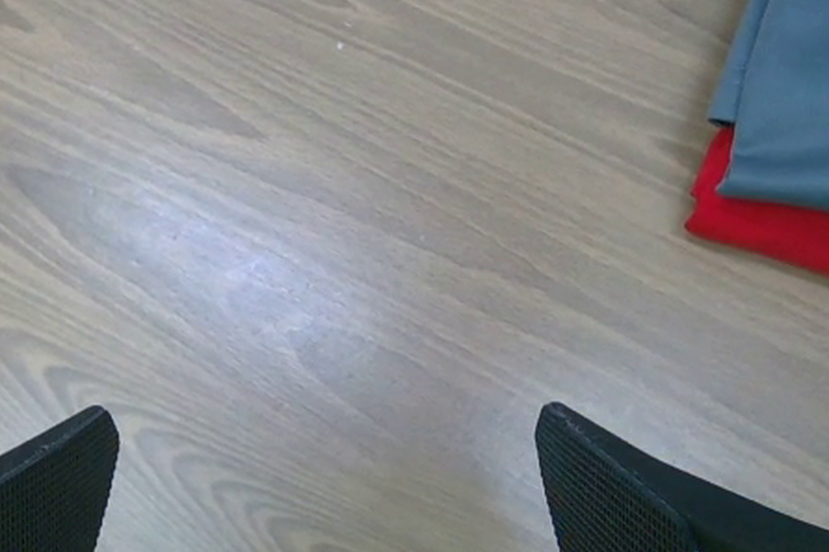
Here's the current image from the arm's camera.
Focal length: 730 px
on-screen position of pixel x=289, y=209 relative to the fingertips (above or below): Above.
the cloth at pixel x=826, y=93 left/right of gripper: Right.
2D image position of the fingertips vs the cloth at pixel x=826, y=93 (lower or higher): Lower.
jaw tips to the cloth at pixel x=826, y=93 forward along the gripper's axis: 13.2 cm.
